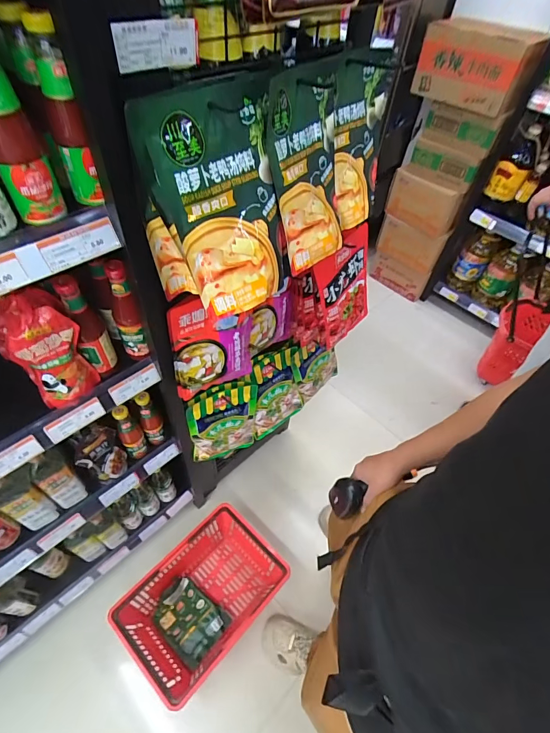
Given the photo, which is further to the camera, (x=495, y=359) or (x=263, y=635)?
(x=495, y=359)

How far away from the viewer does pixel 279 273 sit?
55.3cm

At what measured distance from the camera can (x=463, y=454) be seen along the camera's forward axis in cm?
31.3

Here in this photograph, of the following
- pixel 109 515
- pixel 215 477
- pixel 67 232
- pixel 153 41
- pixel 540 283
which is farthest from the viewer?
pixel 540 283

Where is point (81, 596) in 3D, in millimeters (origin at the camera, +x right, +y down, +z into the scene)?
(-557, 663, 1044)

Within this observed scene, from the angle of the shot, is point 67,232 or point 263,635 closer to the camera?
point 67,232

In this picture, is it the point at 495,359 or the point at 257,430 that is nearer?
the point at 257,430

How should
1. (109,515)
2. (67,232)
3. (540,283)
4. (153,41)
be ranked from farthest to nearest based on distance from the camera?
(540,283)
(109,515)
(67,232)
(153,41)

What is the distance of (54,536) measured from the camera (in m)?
0.80

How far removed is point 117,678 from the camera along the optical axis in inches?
39.44

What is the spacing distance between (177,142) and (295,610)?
4.118 ft

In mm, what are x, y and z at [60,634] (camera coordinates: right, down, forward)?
(-605, 758, 1021)

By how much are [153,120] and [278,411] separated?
784 mm

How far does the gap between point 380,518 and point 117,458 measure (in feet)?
2.09

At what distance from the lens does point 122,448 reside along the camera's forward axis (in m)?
0.86

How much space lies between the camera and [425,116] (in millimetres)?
1544

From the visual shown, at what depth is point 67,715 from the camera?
0.95 m

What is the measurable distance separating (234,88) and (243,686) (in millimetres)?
1335

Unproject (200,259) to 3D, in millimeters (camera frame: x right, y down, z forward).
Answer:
(-96, -137, 484)

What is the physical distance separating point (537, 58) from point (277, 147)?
4.100ft

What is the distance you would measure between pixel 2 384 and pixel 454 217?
174.1 cm

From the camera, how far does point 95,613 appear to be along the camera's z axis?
106.7 cm

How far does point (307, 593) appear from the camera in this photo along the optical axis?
118.6 cm
